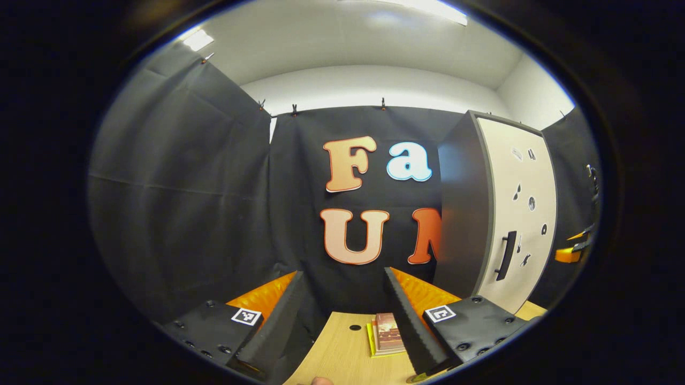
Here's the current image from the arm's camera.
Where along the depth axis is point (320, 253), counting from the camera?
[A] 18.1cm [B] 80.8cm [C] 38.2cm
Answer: [B]
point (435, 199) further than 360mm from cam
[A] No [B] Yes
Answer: [B]
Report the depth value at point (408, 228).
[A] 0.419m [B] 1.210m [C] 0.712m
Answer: [C]
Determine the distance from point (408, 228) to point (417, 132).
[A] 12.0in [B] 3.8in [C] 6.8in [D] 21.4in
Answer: [D]
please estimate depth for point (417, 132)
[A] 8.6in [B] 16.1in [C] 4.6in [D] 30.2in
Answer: [D]
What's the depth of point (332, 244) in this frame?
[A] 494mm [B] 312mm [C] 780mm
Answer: [C]
